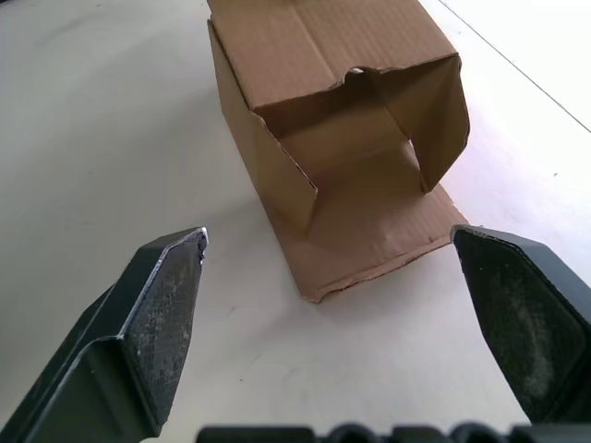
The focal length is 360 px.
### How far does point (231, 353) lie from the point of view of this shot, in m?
0.164 metres, roughly.

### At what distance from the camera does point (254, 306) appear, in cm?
17.5 centimetres from the camera.

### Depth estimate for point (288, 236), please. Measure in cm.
About 19.2 centimetres from the camera.

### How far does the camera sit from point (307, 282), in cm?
Around 18.0 centimetres.

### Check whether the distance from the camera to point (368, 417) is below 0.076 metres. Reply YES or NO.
NO.

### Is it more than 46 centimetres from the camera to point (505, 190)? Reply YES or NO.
NO.

